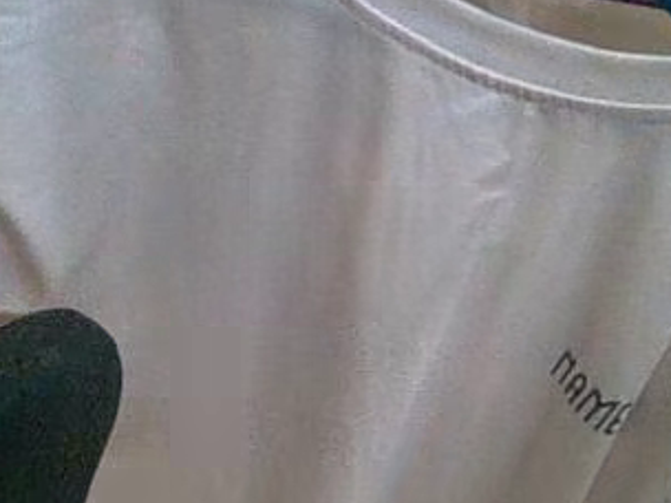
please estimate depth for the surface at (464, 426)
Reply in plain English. I'd estimate 15.7 inches.
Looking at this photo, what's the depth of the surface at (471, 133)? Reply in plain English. I'd estimate 12.5 inches.
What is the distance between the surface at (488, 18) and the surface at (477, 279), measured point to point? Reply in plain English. Just about 4.1 inches.
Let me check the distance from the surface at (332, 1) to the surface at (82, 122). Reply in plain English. My estimate is 4.8 inches.
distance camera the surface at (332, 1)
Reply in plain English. Close to 12.1 inches.
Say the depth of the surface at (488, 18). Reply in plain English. 11.6 inches, roughly.
